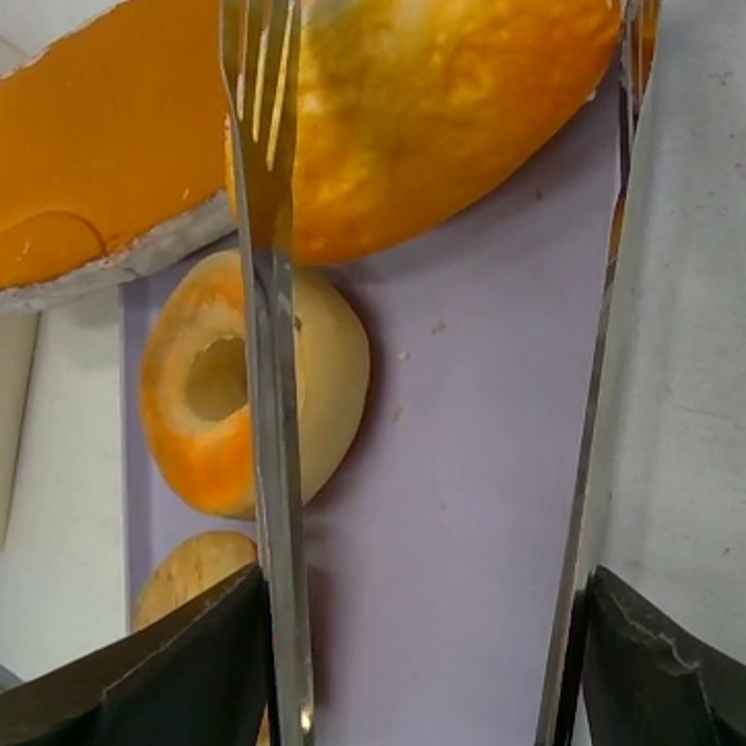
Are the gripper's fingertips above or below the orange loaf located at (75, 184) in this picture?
In the picture, the gripper's fingertips are below the orange loaf located at (75, 184).
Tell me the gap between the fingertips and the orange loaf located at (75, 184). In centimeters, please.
Something like 21.0 centimeters.
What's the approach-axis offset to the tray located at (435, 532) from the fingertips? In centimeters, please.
7.3 centimeters in the pointing direction.
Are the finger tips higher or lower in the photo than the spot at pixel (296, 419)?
In the photo, the finger tips appear lower than the spot at pixel (296, 419).
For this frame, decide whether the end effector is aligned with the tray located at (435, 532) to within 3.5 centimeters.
Nope
